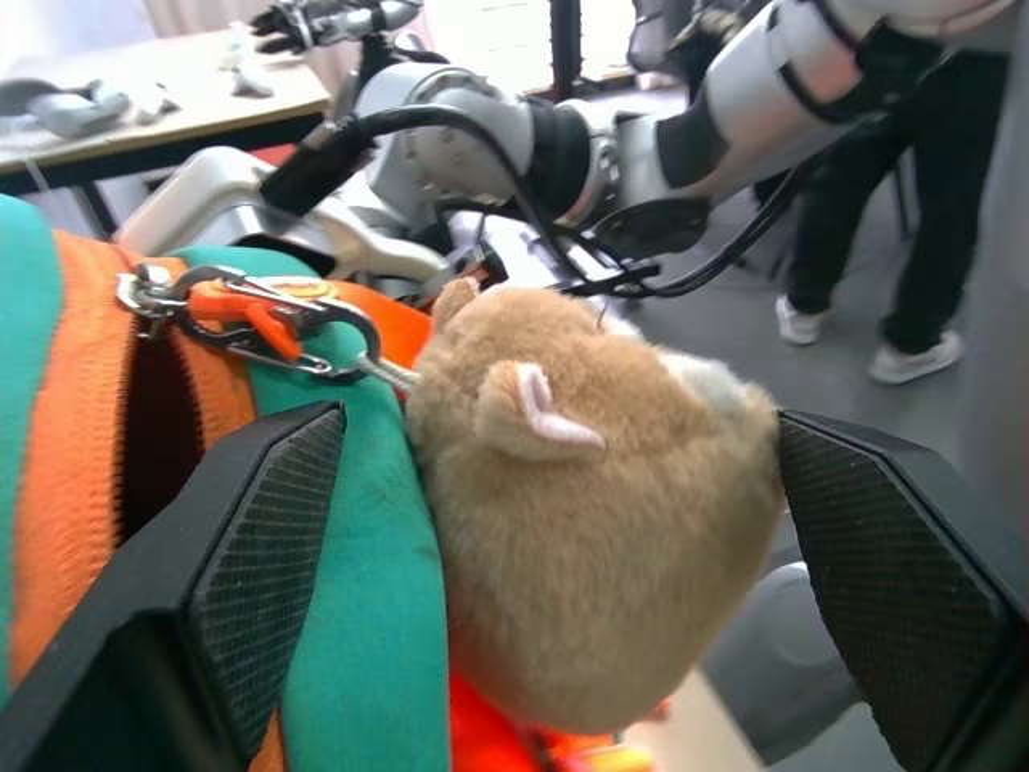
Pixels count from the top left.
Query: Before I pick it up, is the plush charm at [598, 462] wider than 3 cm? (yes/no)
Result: Yes
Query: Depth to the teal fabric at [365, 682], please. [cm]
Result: Roughly 9 cm from the viewpoint.
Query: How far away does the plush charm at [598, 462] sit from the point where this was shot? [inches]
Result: Close to 4 in.
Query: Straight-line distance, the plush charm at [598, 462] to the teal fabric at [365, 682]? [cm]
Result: 5 cm or so.
